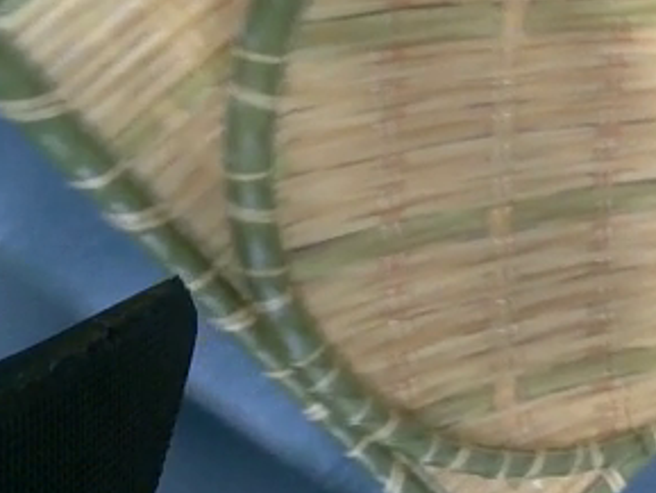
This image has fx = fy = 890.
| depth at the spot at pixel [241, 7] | 6.7in |
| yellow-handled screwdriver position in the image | no yellow-handled screwdriver in this image |
